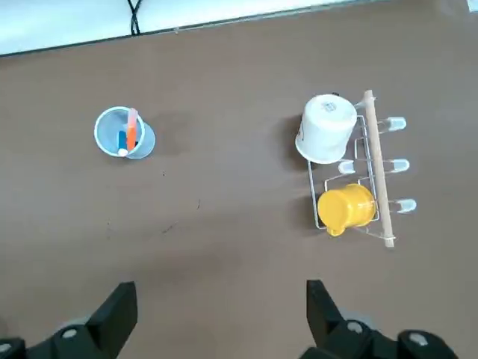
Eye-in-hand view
<question>The yellow IKEA cup less wide than 10 cm?</question>
<answer>Yes.</answer>
<question>Give me the longest visible dimension of the yellow IKEA cup.</question>
<answer>About 10 cm.</answer>
